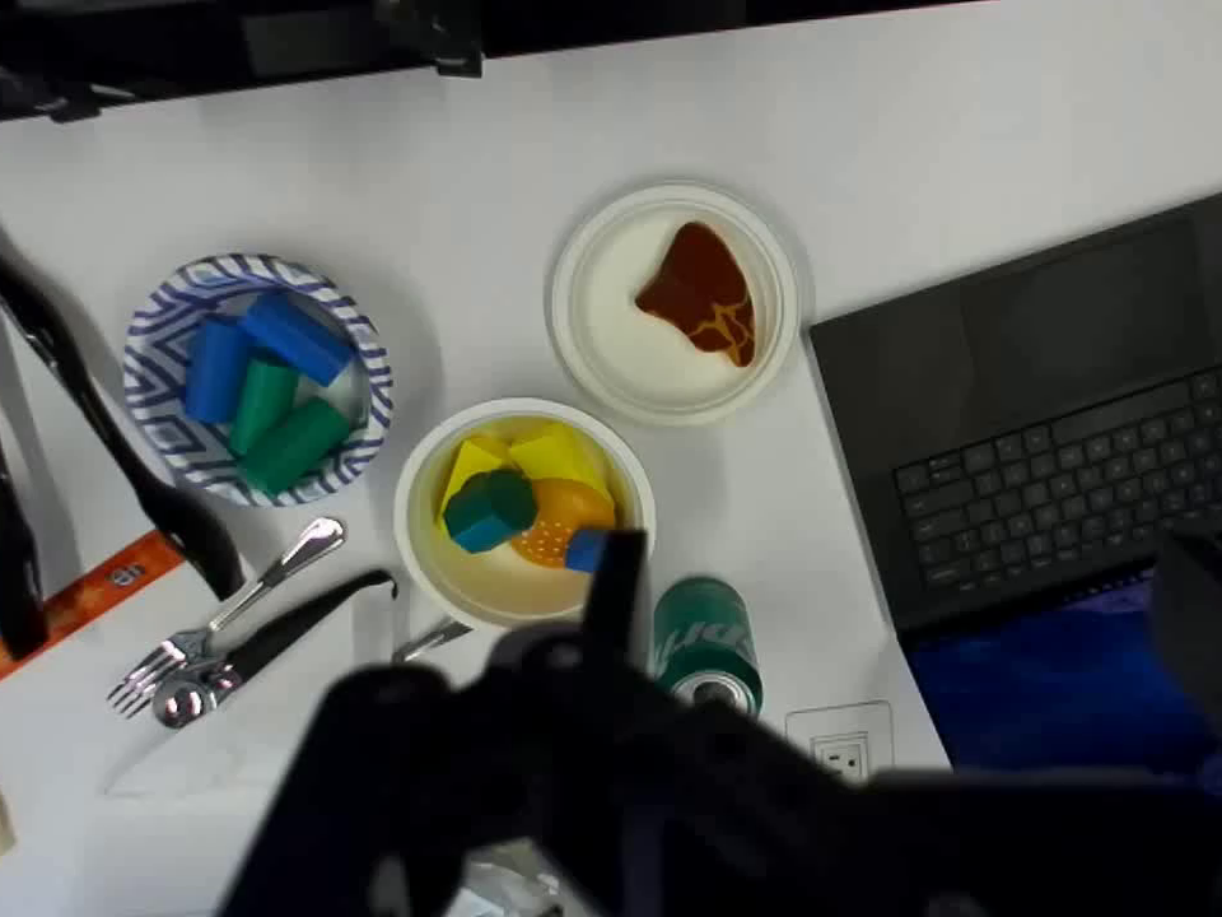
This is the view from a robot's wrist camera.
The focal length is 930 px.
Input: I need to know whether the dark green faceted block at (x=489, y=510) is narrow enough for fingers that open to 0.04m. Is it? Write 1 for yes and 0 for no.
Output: 0
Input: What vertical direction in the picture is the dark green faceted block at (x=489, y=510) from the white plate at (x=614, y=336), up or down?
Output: down
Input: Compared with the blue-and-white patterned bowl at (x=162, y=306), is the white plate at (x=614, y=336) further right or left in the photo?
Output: right
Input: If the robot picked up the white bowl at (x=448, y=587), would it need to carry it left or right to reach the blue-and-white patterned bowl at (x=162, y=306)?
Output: left
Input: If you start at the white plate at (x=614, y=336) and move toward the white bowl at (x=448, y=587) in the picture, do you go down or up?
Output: down
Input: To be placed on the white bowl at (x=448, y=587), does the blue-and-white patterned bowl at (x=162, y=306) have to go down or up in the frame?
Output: down
